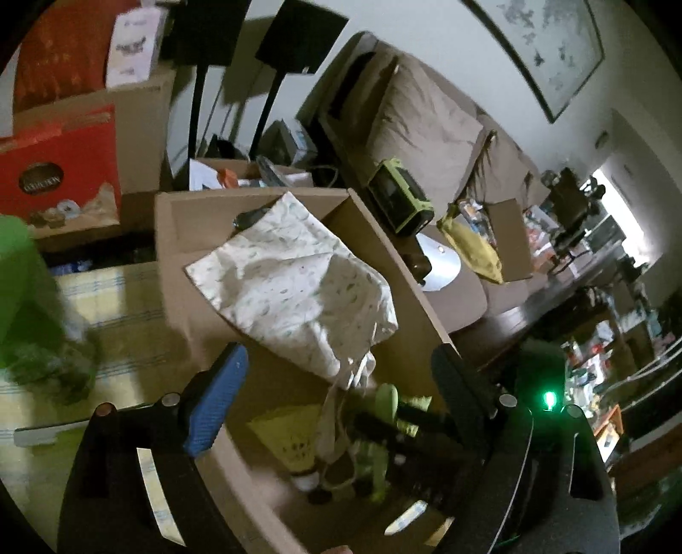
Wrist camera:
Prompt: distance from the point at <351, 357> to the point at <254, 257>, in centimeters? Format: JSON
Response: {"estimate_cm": 16.1}

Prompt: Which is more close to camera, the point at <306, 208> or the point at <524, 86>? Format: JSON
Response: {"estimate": "point at <306, 208>"}

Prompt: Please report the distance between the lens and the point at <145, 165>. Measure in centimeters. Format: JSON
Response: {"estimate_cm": 41.9}

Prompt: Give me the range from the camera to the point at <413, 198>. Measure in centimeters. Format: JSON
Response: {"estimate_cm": 47.4}

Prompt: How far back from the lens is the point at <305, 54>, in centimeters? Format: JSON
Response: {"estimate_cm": 51.6}

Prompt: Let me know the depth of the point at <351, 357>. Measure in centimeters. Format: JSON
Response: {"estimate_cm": 24.9}

